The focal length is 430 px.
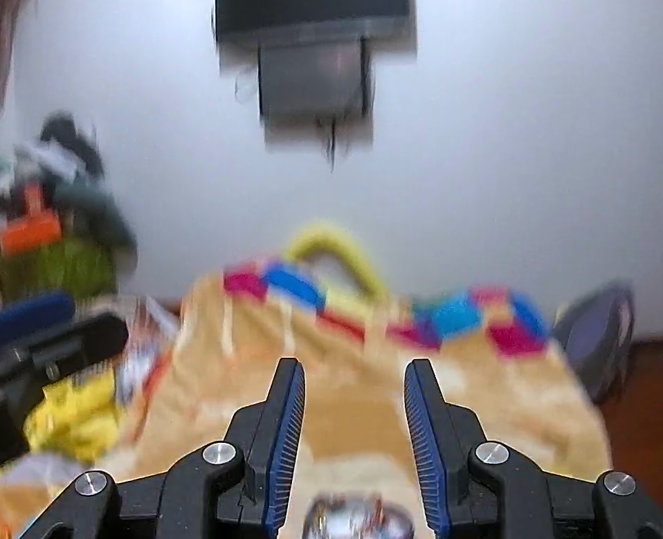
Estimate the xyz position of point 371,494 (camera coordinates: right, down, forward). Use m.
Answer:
(0.037, 0.215, 0.368)

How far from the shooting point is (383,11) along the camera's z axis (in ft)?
4.229

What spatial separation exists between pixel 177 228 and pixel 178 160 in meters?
0.299

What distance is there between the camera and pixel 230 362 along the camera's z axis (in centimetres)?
73.9

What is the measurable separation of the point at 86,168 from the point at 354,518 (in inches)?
73.44

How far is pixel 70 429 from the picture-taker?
0.585m

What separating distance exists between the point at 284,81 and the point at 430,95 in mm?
526

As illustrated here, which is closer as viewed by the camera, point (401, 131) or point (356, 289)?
point (401, 131)

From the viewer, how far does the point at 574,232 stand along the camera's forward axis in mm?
1469

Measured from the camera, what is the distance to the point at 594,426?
0.552 metres

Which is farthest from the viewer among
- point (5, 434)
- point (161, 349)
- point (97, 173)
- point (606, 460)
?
point (97, 173)

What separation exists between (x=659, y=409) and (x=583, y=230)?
2.544 feet

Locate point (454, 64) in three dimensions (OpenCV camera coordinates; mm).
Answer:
(436, -737, 1367)

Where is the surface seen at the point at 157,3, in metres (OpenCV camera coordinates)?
(-0.769, -1.150, 1.487)

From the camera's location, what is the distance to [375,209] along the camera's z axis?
1603mm

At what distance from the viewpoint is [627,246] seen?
1435mm

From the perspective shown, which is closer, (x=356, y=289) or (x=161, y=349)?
(x=161, y=349)

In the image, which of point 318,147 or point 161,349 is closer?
point 161,349

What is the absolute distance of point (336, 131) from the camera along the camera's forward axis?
60.46 inches

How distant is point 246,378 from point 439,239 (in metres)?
1.105

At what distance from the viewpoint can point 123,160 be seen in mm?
1747

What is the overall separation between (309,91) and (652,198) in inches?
55.64

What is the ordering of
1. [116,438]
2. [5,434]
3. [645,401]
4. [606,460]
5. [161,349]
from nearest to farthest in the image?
[5,434] < [606,460] < [116,438] < [161,349] < [645,401]
